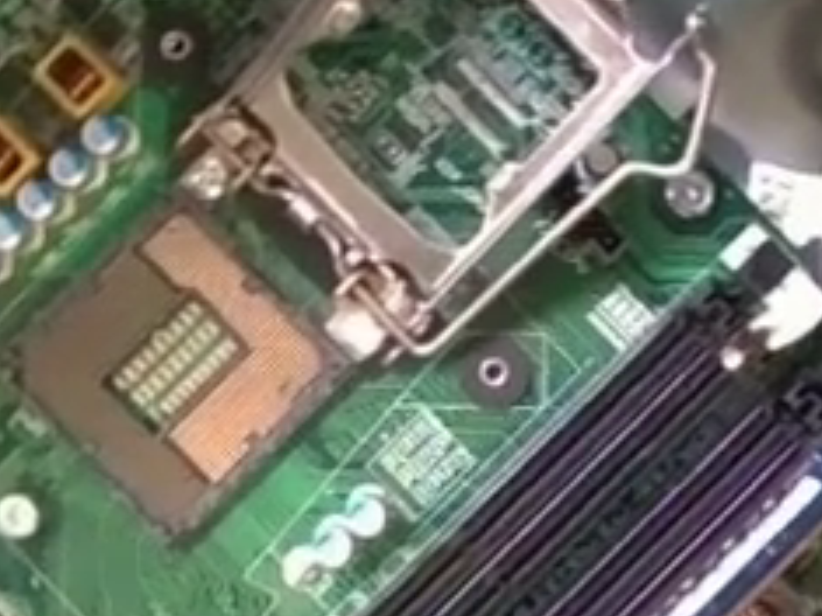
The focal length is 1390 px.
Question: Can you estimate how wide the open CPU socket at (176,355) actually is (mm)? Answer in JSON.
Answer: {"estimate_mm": 40}

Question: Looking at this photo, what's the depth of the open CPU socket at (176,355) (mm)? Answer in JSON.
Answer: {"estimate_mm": 228}

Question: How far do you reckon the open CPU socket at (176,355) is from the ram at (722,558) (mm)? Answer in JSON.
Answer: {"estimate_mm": 94}

